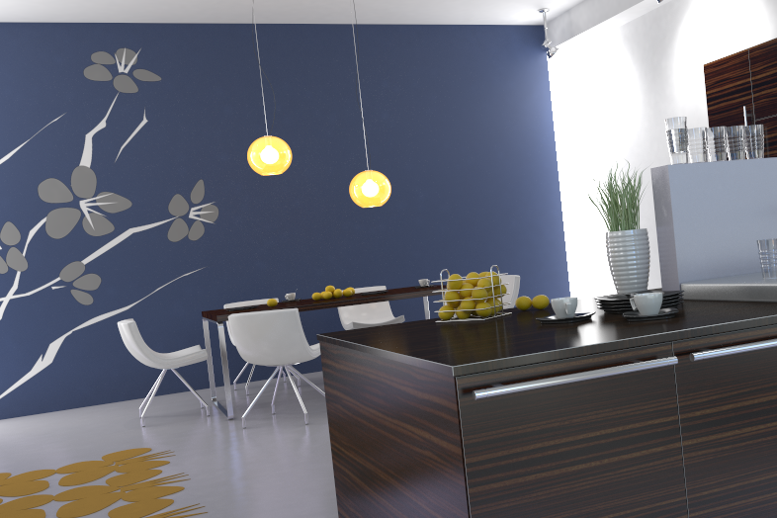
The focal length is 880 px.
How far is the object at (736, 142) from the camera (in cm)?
305.3
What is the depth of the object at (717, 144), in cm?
302.2
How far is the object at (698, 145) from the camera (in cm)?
299.0
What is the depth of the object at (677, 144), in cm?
295.9
